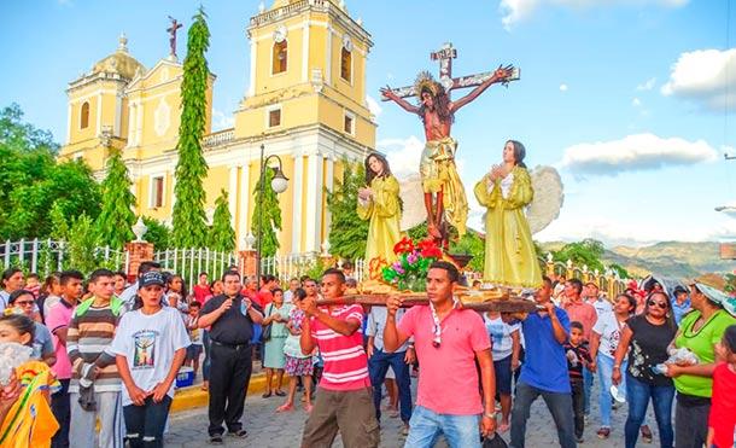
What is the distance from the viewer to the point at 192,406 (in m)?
8.98

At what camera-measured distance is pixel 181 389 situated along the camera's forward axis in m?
9.36

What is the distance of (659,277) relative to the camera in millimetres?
6312

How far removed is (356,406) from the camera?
4934 mm

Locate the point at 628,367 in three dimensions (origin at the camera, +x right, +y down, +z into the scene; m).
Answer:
(2.59, 1.43, 6.02)

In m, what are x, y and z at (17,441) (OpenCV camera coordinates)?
(-1.97, 1.22, 3.40)

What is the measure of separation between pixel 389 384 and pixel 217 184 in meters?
26.7

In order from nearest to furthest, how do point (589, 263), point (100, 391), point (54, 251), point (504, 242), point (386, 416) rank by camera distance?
point (100, 391), point (504, 242), point (386, 416), point (54, 251), point (589, 263)

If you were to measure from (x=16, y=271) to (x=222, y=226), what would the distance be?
17.8m

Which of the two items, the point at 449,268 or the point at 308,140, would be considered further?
the point at 308,140

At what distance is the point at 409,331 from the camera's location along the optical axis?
14.5ft

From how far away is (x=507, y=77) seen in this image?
11.6 m

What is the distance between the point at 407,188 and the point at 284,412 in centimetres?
447

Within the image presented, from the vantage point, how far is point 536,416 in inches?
337

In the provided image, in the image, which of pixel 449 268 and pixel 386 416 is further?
pixel 386 416

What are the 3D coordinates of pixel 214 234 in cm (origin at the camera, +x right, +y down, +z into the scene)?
(-635, 45, 2494)

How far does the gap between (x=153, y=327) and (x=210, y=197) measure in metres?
29.8

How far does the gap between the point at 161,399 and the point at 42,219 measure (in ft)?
81.9

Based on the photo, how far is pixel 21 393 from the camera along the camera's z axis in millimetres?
3475

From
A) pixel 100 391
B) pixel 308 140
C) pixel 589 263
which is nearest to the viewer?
pixel 100 391

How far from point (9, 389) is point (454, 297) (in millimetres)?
2894

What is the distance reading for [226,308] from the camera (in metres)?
6.71

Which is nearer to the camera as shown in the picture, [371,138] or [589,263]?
[371,138]
